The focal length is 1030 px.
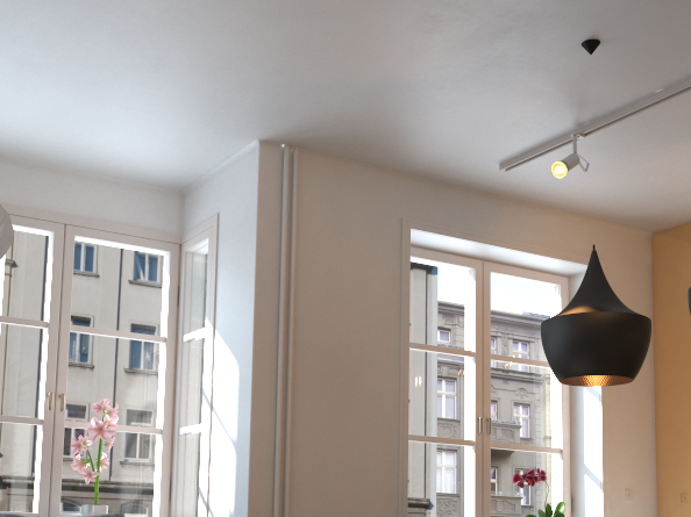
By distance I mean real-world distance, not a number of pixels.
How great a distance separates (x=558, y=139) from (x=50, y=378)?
2.90m

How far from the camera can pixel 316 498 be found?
16.6 ft

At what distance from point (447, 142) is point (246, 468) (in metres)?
1.93

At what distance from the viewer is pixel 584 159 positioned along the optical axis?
5.17 m

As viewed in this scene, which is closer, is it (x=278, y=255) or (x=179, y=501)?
(x=278, y=255)

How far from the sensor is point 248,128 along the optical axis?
5205mm

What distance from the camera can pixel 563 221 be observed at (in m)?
6.42

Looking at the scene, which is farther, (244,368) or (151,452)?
(151,452)

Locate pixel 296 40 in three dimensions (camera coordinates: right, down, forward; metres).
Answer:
(-0.21, -0.88, 4.34)

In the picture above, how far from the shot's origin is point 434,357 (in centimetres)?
5470

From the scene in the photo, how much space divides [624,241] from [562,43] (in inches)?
101

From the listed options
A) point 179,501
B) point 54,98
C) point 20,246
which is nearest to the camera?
point 54,98

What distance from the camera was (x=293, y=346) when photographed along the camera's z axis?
5.15m

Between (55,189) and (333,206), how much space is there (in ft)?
5.08

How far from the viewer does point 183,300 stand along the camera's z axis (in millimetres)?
5895

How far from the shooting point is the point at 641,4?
408cm

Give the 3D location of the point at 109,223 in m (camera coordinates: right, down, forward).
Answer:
(-1.33, -0.20, 5.82)

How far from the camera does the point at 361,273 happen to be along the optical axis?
5519mm

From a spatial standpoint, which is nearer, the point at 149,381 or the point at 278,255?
the point at 278,255

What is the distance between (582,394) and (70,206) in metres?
3.27

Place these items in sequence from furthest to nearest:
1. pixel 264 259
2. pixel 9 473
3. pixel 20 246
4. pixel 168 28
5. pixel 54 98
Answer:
pixel 20 246 → pixel 9 473 → pixel 264 259 → pixel 54 98 → pixel 168 28

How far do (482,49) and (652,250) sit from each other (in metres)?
2.87

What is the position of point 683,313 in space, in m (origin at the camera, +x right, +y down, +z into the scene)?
(2.07, 0.35, 6.48)
